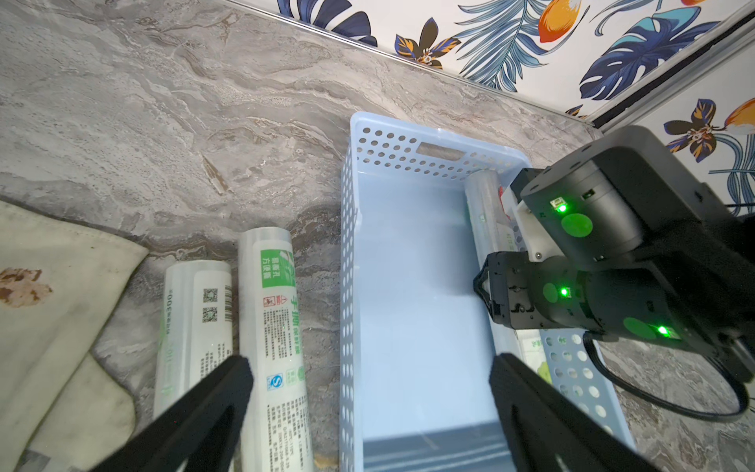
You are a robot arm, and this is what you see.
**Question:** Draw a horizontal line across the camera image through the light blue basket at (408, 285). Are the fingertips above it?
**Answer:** No.

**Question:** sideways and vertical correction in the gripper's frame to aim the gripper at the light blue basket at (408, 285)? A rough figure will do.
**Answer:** 4 centimetres right and 11 centimetres down.

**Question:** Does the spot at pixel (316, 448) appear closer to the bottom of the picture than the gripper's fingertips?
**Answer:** Yes.

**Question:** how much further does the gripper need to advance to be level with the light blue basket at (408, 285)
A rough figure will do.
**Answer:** 18 centimetres.

